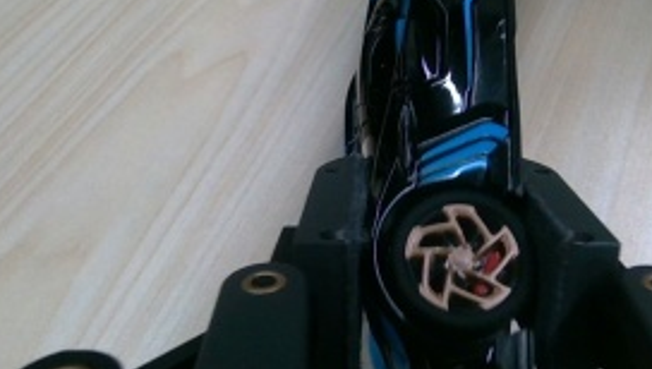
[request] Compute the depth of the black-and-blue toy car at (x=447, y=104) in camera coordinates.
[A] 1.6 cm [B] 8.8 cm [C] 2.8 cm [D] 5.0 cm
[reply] [B] 8.8 cm
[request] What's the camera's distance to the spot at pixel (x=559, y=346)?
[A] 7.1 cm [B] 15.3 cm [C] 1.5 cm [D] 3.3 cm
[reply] [A] 7.1 cm
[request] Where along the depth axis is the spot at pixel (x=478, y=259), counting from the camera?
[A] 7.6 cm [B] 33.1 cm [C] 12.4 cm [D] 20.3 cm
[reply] [A] 7.6 cm
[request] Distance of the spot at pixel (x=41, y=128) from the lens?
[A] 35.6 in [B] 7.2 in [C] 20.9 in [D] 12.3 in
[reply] [B] 7.2 in
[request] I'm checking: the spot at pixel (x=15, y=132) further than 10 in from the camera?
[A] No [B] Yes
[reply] [A] No
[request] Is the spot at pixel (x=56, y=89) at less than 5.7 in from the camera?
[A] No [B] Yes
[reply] [A] No
